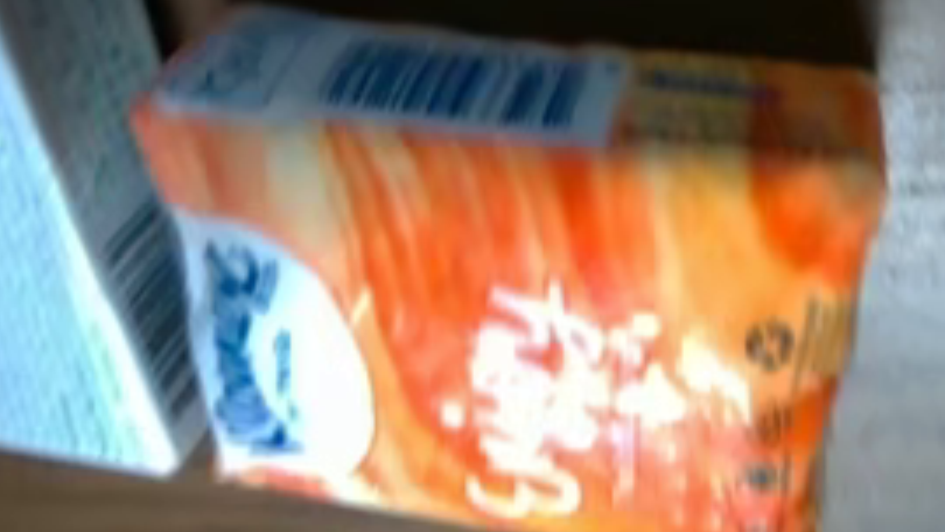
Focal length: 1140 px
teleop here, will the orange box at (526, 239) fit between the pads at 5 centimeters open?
no
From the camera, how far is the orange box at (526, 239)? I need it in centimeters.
10.8 centimeters
